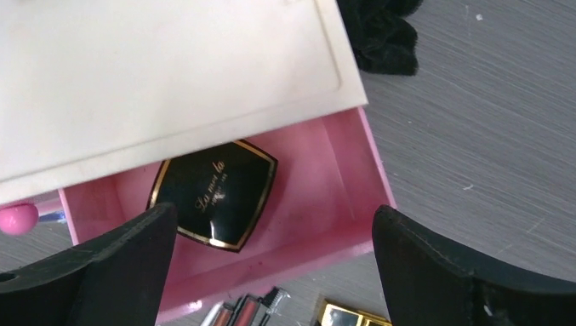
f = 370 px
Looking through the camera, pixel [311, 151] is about 0.253 m away.
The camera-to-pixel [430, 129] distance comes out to 0.434 m.
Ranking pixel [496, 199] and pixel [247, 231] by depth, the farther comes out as pixel [496, 199].
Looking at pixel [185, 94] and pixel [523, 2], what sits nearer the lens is pixel [185, 94].
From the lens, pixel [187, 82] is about 0.170 m away.
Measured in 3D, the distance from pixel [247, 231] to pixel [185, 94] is 0.091 m.
